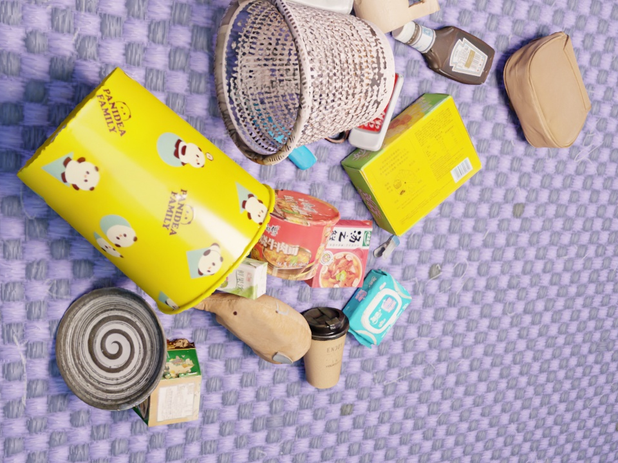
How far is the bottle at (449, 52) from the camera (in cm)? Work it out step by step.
Opposite edges: (393, 30), (487, 78)
Real size ≈ 17.9 cm
Apparent size = √((487 − 393)² + (78 − 30)²) = 106 px
Focal length ≈ 590 px
Distance from the camera = focal length × real size / apparent size = 590 × 17.9 / 106 = 99.6 cm
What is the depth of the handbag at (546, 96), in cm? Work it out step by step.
Opposite edges: (533, 40), (567, 147)
Real size ≈ 20.9 cm
Apparent size = √((567 − 533)² + (147 − 40)²) = 112 px
Distance from the camera = focal length × real size / apparent size = 590 × 20.9 / 112 = 110.1 cm
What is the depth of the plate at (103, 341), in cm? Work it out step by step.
Opposite edges: (112, 286), (112, 410)
Real size ≈ 18.2 cm
Apparent size = 410 − 286 = 124 px
Distance from the camera = focal length × real size / apparent size = 590 × 18.2 / 124 = 86.6 cm
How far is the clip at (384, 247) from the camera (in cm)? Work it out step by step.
Opposite edges: (375, 257), (398, 237)
Real size ≈ 5.6 cm
Apparent size = √((398 − 375)² + (257 − 237)²) = 30 px
Distance from the camera = focal length × real size / apparent size = 590 × 5.6 / 30 = 110.1 cm
